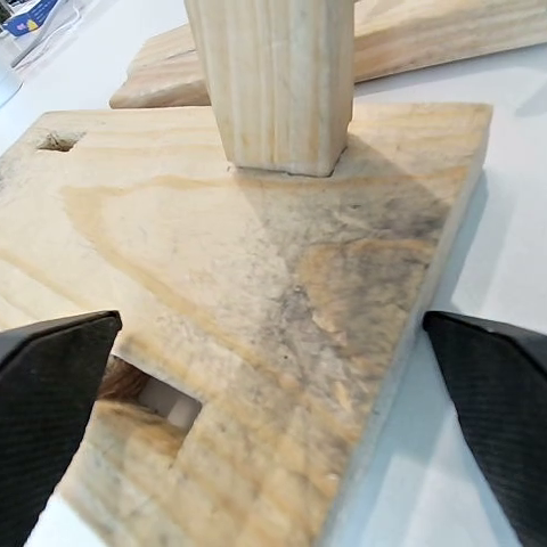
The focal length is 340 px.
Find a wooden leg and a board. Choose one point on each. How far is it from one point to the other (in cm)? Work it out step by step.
Wooden leg: pixel (275, 56), depth ~ 9.3 cm
Board: pixel (272, 293), depth ~ 9.1 cm
Difference across the image ~ 6.4 cm
Depth difference = 9.3 - 9.1 = 0.2 cm
Straight-line distance = sqrt(difference across the image**2 + depth difference**2) = sqrt(6.4**2 + 0.2**2) = 6.4 cm
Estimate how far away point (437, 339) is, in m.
0.086
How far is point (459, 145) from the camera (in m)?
0.097
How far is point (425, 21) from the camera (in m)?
0.140
